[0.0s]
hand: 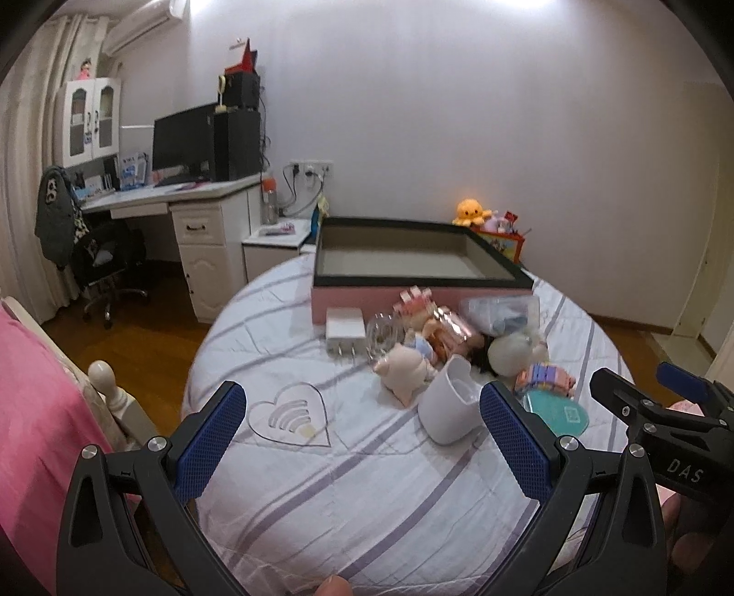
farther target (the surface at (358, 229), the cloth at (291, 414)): The surface at (358, 229)
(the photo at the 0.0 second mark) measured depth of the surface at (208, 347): 26.1 centimetres
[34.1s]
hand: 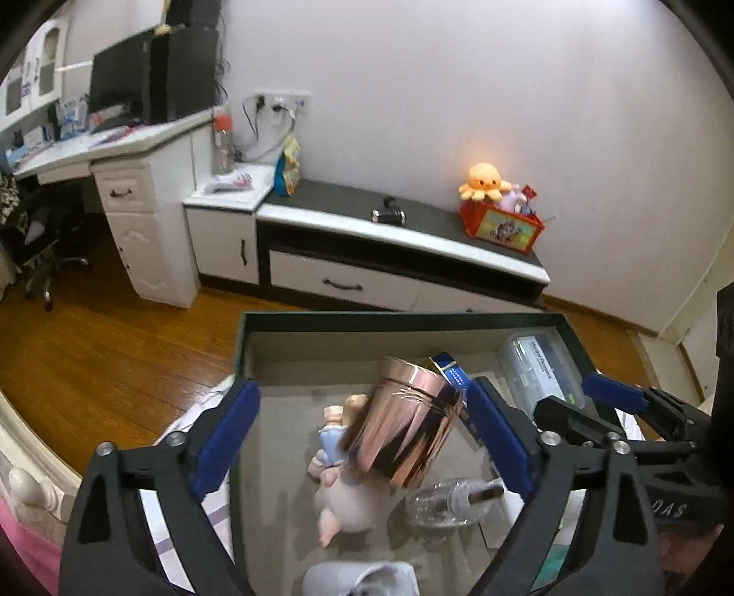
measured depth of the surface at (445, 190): 115.2 centimetres
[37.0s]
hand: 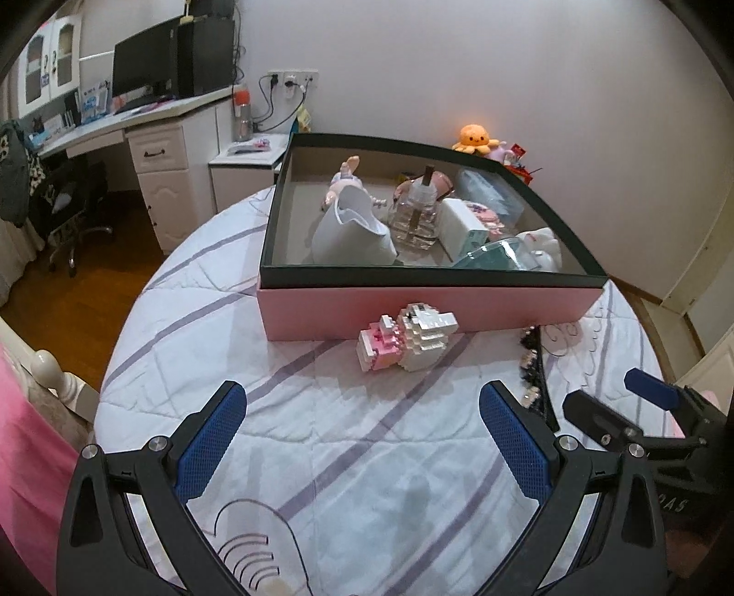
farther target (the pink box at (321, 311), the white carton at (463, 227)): The white carton
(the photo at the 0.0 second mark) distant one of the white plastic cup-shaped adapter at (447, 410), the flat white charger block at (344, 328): The flat white charger block
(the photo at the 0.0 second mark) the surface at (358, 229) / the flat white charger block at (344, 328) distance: 27.1 centimetres
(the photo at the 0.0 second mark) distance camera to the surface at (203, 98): 122.8 centimetres
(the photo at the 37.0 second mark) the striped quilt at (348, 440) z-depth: 13.3 centimetres
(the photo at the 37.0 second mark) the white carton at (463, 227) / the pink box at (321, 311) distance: 13.9 centimetres
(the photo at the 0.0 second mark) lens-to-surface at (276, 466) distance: 16.5 centimetres
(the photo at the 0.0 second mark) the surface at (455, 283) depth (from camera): 30.6 centimetres
